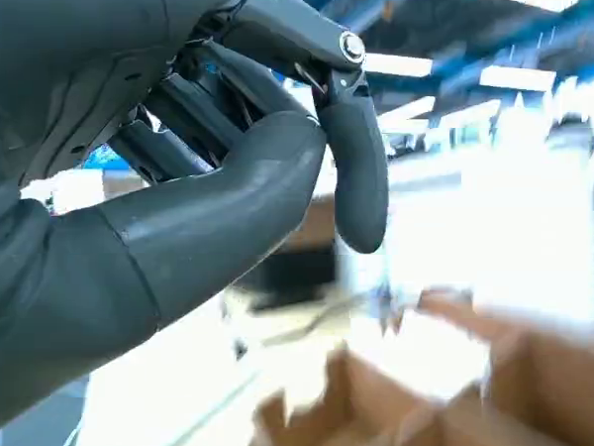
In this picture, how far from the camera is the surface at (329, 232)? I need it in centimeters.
The camera is 103 centimeters from the surface at (329, 232).
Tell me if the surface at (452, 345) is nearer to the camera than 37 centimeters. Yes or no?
Yes.
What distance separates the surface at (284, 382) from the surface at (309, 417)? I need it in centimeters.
It's about 23 centimeters.
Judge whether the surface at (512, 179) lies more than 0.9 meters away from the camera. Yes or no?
No.
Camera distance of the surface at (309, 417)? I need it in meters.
Depth: 0.24 meters.
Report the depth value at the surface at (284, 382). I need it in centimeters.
The depth is 46 centimeters.
